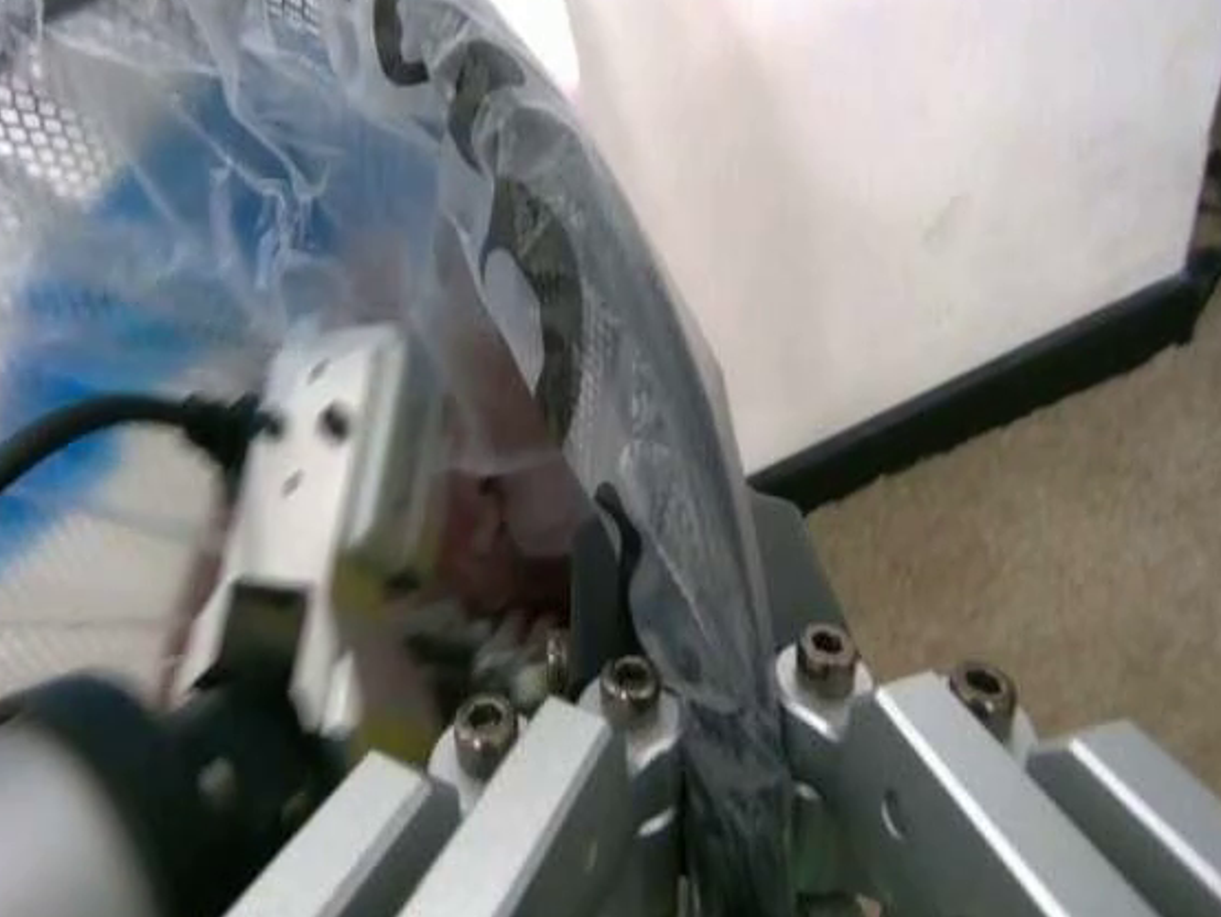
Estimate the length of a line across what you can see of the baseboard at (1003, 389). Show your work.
True size ≈ 4.7 cm
Edges: (990, 362), (1018, 417)
Size in pixels = √((1018 − 990)² + (417 − 362)²) = 62 px
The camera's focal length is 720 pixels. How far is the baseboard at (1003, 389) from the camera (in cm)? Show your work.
Depth = focal length × true size ÷ size in pixels = 720 × 4.7 ÷ 62 = 54.6 cm
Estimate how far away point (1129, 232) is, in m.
0.468
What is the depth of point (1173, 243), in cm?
47.7
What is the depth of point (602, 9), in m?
0.362
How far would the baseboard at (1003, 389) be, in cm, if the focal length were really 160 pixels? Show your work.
Depth = focal length × true size ÷ size in pixels = 160 × 4.7 ÷ 62 = 12.1 cm
